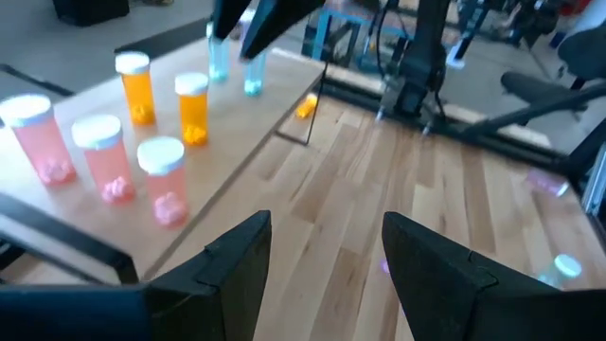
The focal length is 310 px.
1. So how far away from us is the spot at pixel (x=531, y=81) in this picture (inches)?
73.5 in
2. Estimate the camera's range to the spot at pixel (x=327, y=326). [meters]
0.334 m
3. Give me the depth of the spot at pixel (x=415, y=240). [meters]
0.083 m
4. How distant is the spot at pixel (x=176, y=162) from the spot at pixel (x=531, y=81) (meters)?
2.304 m
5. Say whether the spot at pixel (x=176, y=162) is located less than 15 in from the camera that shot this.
yes
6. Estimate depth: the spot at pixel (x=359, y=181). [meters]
0.519 m
